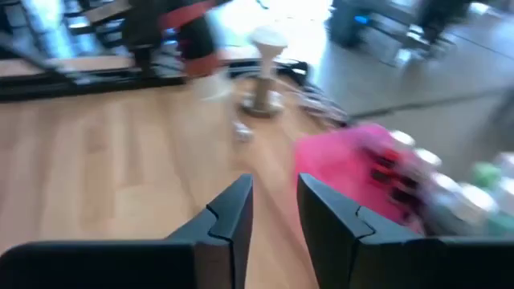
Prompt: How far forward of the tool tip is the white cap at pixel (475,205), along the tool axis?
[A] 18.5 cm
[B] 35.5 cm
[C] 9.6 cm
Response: [C]

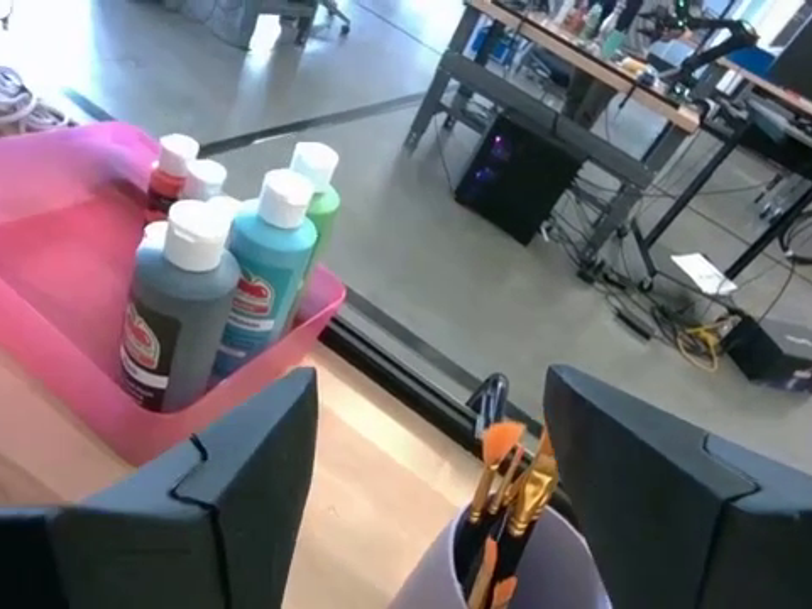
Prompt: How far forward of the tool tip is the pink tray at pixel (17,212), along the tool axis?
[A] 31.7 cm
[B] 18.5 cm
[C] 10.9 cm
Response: [A]

